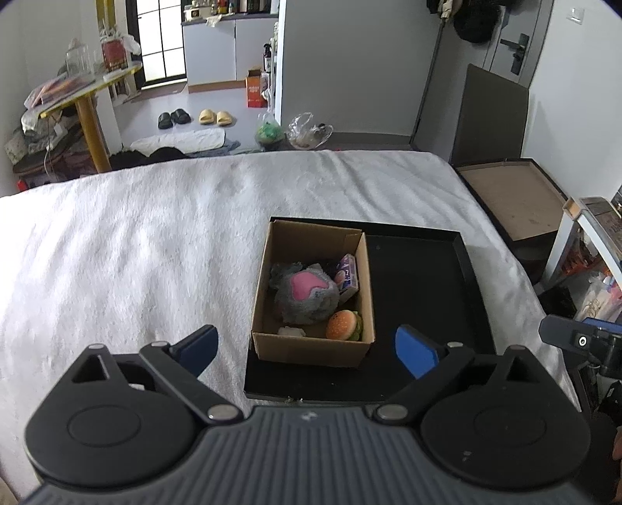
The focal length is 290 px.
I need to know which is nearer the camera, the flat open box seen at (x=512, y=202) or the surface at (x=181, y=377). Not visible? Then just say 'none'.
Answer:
surface at (x=181, y=377)
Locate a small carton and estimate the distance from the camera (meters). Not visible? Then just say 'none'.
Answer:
(x=347, y=272), 0.433 m
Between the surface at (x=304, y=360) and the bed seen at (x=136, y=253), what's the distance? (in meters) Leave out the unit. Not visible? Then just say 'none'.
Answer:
0.401
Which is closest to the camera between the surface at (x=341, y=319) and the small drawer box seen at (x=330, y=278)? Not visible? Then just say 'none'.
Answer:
none
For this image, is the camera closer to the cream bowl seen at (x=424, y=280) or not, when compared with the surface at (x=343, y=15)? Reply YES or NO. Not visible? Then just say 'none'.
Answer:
none
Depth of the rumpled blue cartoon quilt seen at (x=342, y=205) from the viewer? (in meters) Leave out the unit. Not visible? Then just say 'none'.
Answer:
none
